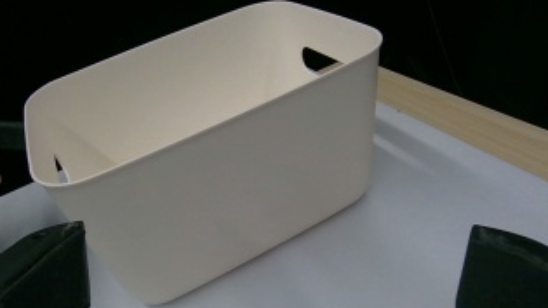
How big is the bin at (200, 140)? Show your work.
True span ≈ 22.9 cm
Opposite edges: (62, 210), (375, 85)
Span in the image = √((375 − 62)² + (210 − 85)²) = 337 px
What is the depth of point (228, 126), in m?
0.230
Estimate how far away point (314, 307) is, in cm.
28.8
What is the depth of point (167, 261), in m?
0.279
